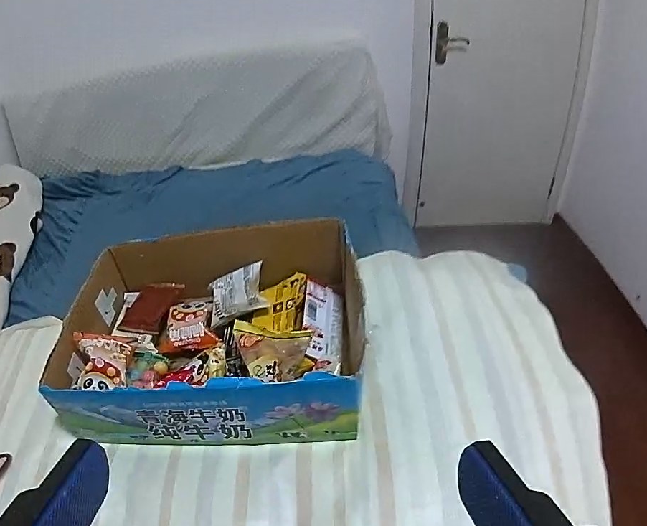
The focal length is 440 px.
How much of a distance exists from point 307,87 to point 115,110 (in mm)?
742

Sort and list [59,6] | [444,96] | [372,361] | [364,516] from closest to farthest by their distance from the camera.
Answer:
1. [364,516]
2. [372,361]
3. [59,6]
4. [444,96]

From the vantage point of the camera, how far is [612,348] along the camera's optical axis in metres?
1.508

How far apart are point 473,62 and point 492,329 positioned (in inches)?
60.64

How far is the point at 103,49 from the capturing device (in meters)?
1.407

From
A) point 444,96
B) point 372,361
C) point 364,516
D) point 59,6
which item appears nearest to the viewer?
point 364,516

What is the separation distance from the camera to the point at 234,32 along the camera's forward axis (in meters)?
1.483

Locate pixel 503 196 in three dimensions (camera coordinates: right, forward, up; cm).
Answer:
(90.7, 210.4, 35.1)

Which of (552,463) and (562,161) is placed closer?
(552,463)

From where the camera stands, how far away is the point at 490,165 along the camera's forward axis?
1.984m

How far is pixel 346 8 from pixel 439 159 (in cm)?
79.3

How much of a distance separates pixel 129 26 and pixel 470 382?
1.631 metres

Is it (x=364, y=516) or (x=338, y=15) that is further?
(x=338, y=15)

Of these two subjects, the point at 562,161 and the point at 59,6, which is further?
the point at 562,161

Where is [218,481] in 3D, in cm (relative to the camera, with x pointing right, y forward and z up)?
(-10.2, 39.5, -21.6)

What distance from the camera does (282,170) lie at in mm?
1613

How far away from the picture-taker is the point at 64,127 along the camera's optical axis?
4.929 feet

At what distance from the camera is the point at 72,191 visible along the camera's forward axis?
5.041ft

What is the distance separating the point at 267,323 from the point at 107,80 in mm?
1427

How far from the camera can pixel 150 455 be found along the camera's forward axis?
41.7 centimetres

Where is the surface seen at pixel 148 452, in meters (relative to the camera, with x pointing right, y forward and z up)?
(-0.188, 0.421, -0.202)

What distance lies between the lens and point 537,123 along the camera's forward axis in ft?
6.110

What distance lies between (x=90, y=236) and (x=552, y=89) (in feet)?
6.601
